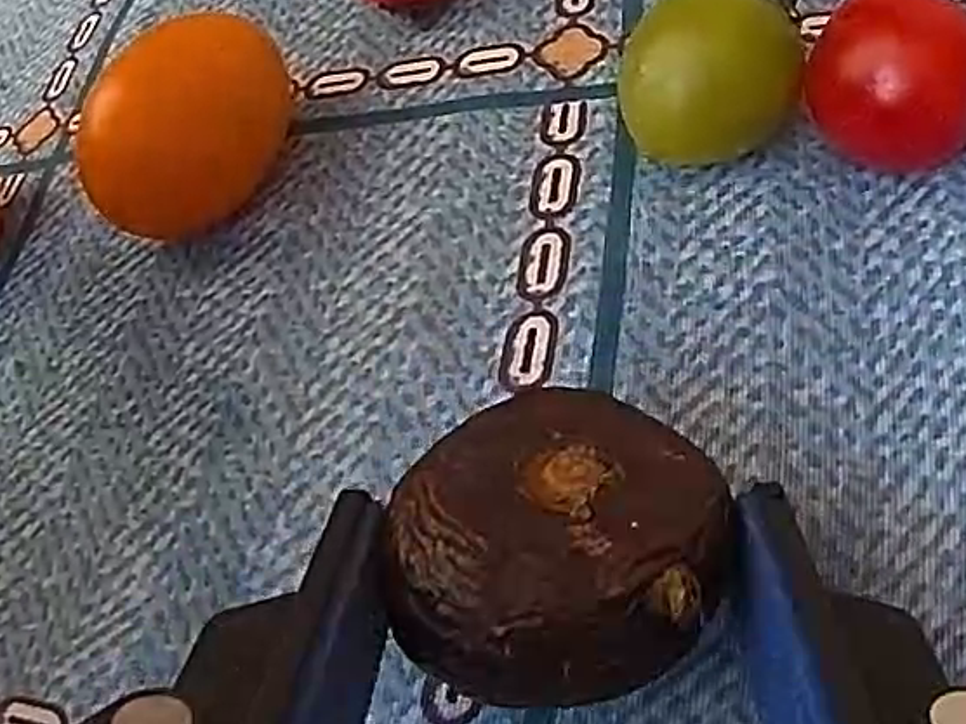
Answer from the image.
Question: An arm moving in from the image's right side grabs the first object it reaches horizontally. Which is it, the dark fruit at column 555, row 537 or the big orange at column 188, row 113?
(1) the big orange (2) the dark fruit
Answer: 2

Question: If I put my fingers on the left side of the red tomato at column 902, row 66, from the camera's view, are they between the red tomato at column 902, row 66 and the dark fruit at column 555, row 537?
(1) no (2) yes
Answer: 2

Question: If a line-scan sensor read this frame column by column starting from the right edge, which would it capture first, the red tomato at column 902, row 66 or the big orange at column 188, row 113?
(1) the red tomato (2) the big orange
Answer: 1

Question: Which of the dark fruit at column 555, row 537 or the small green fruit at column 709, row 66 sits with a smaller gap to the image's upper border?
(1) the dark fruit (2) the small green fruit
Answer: 2

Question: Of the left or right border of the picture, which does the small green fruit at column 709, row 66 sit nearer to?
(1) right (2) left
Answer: 1

